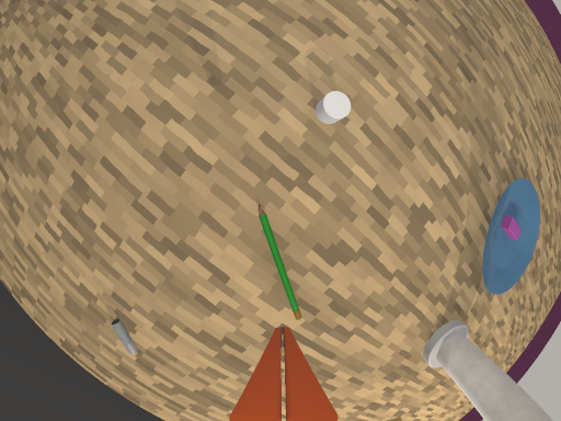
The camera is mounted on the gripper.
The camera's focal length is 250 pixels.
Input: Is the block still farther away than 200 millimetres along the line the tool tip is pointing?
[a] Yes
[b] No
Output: [b]
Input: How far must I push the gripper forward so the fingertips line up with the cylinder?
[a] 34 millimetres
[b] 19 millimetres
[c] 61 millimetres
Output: [c]
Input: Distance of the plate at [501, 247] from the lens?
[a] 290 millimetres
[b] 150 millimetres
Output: [a]
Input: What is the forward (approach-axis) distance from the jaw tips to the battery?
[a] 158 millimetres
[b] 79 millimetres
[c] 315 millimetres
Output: [b]
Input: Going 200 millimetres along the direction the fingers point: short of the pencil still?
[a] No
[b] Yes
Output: [a]
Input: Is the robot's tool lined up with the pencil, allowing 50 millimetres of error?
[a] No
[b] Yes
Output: [b]
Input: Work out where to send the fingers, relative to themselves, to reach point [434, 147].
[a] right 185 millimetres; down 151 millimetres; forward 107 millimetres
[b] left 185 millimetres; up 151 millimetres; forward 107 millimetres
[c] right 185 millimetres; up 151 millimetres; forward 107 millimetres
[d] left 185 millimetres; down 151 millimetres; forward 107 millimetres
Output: [c]
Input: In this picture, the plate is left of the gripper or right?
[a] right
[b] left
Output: [a]
